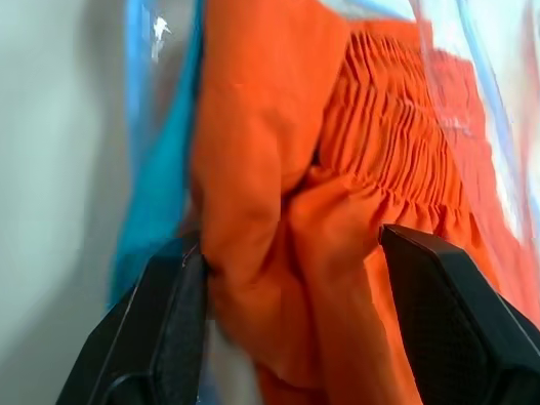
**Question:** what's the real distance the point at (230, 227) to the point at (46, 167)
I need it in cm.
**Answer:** roughly 4.2 cm

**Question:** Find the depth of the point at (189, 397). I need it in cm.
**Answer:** roughly 7.4 cm

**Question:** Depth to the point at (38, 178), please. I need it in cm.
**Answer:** roughly 8.6 cm

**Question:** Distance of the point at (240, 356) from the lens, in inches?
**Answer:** roughly 3.8 in

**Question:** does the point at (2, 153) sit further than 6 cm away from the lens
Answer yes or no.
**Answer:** yes

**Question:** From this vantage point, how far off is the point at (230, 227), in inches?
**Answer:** roughly 3.5 in

